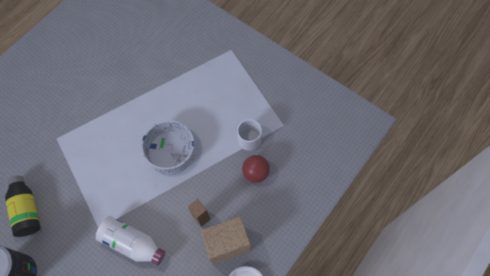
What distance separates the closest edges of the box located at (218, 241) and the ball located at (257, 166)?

3 inches

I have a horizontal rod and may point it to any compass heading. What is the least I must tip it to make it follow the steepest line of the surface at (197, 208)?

0 degrees

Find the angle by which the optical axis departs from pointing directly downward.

23 degrees

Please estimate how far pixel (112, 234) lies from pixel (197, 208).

7 inches

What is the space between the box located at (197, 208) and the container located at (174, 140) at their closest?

3 inches

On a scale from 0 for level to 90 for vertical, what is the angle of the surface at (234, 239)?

0 degrees

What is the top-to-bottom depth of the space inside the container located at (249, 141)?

2 inches

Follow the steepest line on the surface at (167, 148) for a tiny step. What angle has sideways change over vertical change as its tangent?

90 degrees

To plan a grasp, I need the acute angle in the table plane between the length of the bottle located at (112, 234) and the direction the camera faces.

62 degrees

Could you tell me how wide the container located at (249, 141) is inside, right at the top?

2 inches

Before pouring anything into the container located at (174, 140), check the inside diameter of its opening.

4 inches

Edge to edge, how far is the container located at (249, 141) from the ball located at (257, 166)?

1 inch

